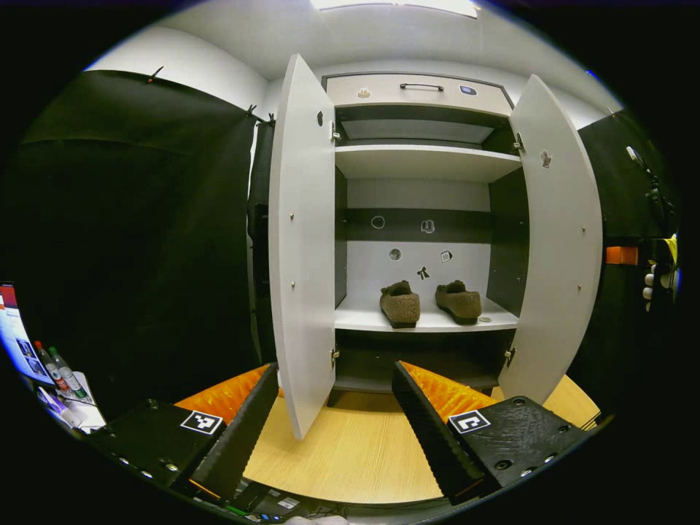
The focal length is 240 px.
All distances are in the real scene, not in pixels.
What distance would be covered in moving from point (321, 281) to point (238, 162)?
89.3cm

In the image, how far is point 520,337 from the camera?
0.39 meters

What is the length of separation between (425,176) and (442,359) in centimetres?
61.5

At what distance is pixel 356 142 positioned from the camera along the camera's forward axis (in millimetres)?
686

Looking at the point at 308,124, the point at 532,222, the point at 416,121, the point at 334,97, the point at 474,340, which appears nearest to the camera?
the point at 308,124

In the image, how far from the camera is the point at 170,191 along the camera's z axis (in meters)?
0.62

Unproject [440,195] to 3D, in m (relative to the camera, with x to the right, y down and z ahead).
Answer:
(0.287, -0.242, 0.670)

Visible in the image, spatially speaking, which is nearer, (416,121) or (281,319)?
(281,319)

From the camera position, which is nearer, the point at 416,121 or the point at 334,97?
the point at 334,97

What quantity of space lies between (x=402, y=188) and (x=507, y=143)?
1.213 ft

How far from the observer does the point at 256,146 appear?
100.2 cm

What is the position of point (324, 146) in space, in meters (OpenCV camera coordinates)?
(-0.046, -0.252, 0.392)

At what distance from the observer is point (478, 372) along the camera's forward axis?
19.18 inches

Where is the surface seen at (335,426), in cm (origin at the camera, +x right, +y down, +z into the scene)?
(-3.1, 46.2, 44.2)

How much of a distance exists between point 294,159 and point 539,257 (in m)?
0.48

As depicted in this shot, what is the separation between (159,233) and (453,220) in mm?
986

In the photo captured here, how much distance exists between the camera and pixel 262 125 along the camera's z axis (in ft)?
3.27

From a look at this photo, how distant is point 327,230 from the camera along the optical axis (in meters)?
0.43

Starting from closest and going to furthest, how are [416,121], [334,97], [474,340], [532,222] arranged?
[532,222], [334,97], [416,121], [474,340]

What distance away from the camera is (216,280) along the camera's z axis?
2.833 ft

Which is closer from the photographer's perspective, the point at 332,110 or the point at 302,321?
the point at 302,321

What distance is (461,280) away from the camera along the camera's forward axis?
27.13 inches

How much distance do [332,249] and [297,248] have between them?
0.18 metres
